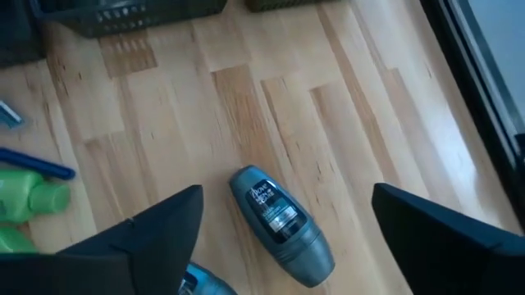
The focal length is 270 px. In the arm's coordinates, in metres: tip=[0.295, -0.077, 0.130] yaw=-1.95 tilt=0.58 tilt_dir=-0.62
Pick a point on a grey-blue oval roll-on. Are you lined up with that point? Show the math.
Grey-blue oval roll-on: pixel (281, 223)
Going straight down, the gripper lands at: (260, 197)
Error right in the picture ≈ 0.016 m
Error up in the picture ≈ -0.019 m
Picture right, in the arm's axes = (cos(yaw), sin(yaw)) = (cos(-1.95), sin(-1.95)) = (-0.370, -0.929)
Picture up, in the arm's axes = (-sin(yaw), cos(yaw)) = (0.929, -0.370)
Move = error right * picture right + error up * picture up = 0.016 * (-0.370, -0.929) + (-0.019) * (0.929, -0.370) = (-0.024, -0.008) m
New position = tip + move = (0.295, -0.077) + (-0.024, -0.008) = (0.271, -0.085) m
Distance to move = sqrt((-0.024)^2 + (-0.008)^2) = 0.025 m
Lined up (within 0.02 m)? 0.025 >= 0.02, so no
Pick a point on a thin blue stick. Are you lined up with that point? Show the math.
Thin blue stick: pixel (37, 164)
Going straight down, the gripper lands at: (260, 197)
Error right in the picture ≈ -0.172 m
Error up in the picture ≈ 0.024 m
Picture right, in the arm's axes = (cos(yaw), sin(yaw)) = (cos(-1.95), sin(-1.95)) = (-0.370, -0.929)
Picture up, in the arm's axes = (-sin(yaw), cos(yaw)) = (0.929, -0.370)
Move = error right * picture right + error up * picture up = -0.172 * (-0.370, -0.929) + 0.024 * (0.929, -0.370) = (0.086, 0.151) m
New position = tip + move = (0.295, -0.077) + (0.086, 0.151) = (0.381, 0.074) m
Distance to move = sqrt(0.086^2 + 0.151^2) = 0.174 m
Lined up (within 0.02 m)? 0.174 >= 0.02, so no
